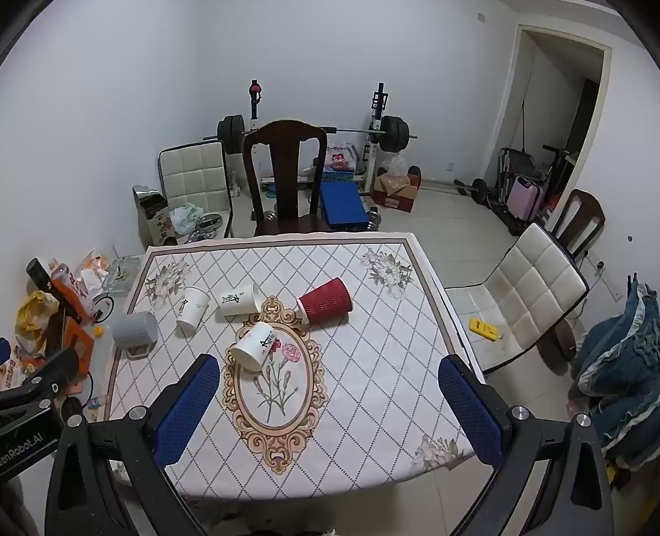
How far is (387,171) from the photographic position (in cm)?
219.2

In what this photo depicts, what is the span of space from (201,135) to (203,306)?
197.9 cm

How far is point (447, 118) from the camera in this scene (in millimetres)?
2176

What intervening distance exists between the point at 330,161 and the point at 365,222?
673 millimetres

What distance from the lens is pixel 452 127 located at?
7.402 ft

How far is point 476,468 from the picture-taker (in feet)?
2.797

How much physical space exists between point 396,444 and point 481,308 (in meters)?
0.865

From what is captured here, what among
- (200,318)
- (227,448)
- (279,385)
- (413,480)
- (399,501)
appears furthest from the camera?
(413,480)

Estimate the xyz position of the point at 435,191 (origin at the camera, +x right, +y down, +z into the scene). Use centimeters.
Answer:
(119.2, -87.3, 272.3)

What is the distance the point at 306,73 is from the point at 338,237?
180.4cm

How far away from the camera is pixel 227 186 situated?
1378 mm

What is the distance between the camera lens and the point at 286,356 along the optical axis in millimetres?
545

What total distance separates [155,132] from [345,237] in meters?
1.281

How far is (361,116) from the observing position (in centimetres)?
211.7

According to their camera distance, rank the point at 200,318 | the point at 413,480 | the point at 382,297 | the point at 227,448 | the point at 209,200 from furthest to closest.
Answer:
1. the point at 209,200
2. the point at 413,480
3. the point at 382,297
4. the point at 200,318
5. the point at 227,448

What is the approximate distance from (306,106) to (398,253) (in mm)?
1853

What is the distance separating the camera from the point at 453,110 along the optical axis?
211.3cm

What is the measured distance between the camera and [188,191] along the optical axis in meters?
1.334

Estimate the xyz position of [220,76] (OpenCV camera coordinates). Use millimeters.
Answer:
(-909, -1616, 1623)

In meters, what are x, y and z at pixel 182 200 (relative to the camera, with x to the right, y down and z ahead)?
(-0.874, -0.410, 1.349)

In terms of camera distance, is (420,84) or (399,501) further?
(420,84)

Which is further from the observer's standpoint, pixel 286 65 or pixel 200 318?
pixel 286 65

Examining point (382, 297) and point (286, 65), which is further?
point (286, 65)
